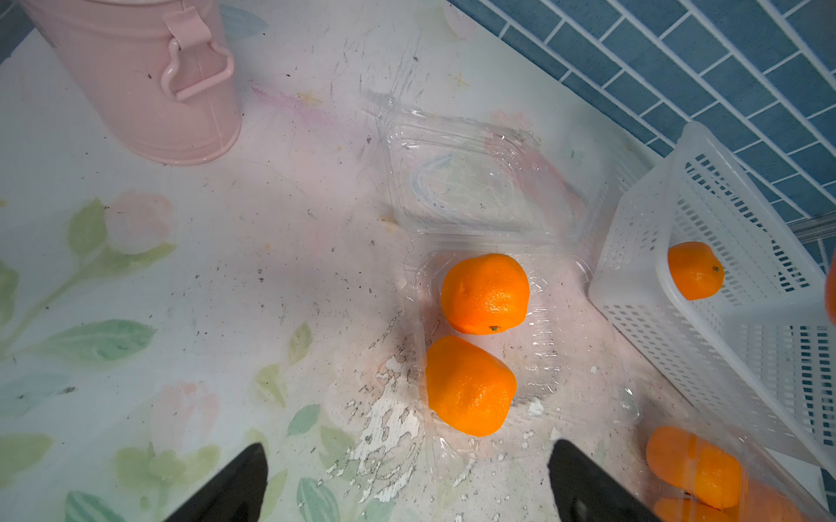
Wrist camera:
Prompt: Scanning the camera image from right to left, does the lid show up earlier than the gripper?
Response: Yes

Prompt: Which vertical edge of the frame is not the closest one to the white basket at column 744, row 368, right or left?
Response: Left

